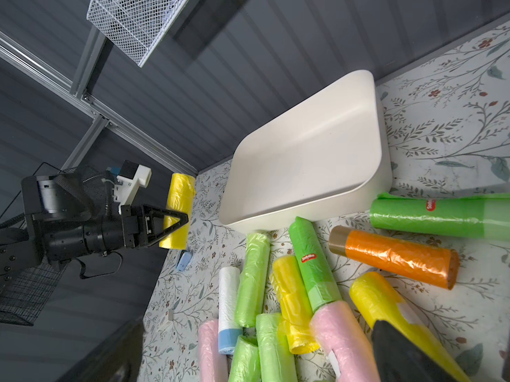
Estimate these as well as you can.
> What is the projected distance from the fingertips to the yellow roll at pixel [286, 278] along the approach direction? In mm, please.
The remaining forward travel before the fingers are even with the yellow roll at pixel [286, 278] is 217 mm.
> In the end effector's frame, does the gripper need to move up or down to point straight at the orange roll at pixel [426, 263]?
In the gripper's own frame, pointing straight at the orange roll at pixel [426, 263] requires the gripper to move down.
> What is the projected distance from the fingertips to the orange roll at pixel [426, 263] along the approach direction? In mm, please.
The remaining forward travel before the fingers are even with the orange roll at pixel [426, 263] is 140 mm.
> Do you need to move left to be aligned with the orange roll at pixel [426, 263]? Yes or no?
No.
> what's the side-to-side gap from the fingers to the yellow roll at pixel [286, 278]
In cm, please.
Seen from the wrist camera, the yellow roll at pixel [286, 278] is offset from the fingertips by 4.1 cm to the right.
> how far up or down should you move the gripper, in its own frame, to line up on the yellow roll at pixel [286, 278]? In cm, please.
The up/down offset of the yellow roll at pixel [286, 278] from the tool axis, in the gripper frame, is 17.8 cm down.
